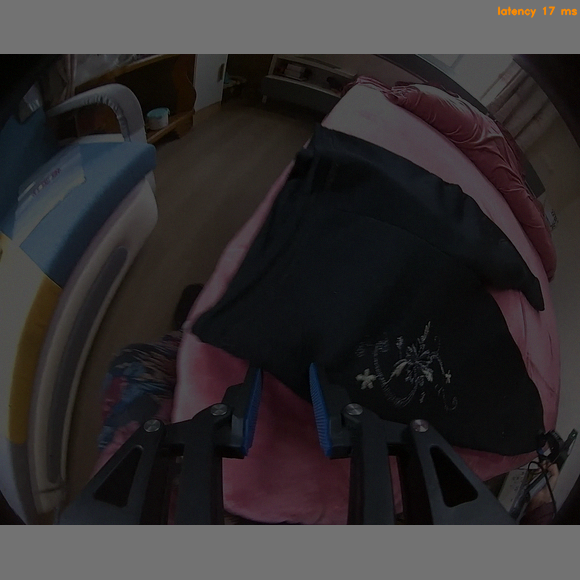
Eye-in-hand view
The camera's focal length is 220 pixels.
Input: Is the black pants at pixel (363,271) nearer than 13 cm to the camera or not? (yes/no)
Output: No.
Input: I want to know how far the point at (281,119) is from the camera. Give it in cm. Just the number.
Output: 104.1
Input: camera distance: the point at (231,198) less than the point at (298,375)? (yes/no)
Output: No.
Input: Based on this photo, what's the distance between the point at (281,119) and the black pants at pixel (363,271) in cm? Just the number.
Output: 146.2
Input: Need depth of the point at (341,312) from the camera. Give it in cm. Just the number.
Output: 14.8
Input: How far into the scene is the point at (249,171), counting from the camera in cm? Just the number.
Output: 82.2
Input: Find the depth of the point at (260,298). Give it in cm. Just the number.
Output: 15.0
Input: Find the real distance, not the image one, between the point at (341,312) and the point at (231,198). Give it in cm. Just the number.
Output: 77.1
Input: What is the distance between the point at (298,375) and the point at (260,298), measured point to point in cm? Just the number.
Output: 5.7
